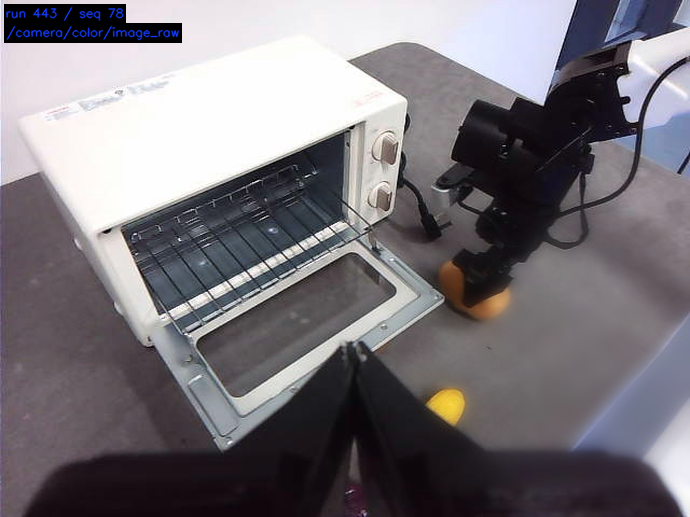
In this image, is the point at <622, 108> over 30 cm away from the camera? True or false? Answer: True
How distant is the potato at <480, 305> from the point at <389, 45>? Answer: Roughly 75.5 cm
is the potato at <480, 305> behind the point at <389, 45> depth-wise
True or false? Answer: False
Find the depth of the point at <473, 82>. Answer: Roughly 99.5 cm
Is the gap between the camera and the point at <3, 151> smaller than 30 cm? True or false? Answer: False
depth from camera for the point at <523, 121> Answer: Roughly 44.5 cm
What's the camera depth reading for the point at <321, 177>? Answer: Roughly 65.2 cm
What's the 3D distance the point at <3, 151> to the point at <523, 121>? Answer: Roughly 72.1 cm
